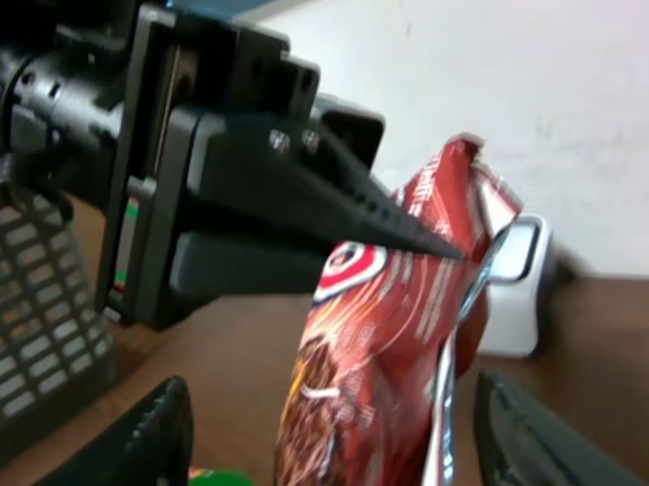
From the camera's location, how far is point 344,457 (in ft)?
0.28

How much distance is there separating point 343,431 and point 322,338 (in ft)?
0.07

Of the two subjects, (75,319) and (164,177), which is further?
(75,319)

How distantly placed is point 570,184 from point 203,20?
0.47 metres

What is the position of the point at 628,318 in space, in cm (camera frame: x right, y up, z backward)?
(27.5, -6.8, -45.3)

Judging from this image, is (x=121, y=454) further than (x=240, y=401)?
No

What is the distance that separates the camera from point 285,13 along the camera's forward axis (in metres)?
0.61

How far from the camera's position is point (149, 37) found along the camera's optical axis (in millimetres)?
127

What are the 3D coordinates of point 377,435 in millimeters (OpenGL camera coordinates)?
(9, -35, -91)

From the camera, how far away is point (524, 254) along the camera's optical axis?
17.80 inches

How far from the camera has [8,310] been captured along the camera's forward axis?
1.661 ft

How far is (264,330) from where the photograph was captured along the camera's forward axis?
0.63 metres

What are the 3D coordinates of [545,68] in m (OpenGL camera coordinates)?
(0.210, 0.165, -0.472)

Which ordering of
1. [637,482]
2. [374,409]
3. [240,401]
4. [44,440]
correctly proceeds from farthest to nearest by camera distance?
1. [44,440]
2. [240,401]
3. [374,409]
4. [637,482]

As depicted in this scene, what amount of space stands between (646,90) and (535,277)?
0.634 ft

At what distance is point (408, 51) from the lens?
0.54 meters

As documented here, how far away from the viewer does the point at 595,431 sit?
350 mm

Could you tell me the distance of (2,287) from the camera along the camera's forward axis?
49.8 cm

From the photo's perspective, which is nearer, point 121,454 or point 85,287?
point 121,454

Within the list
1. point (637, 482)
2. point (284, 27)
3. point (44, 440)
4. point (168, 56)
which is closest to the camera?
point (637, 482)

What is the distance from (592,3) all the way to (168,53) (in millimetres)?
434

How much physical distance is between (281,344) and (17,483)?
0.940ft

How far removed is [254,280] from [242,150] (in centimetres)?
3.7
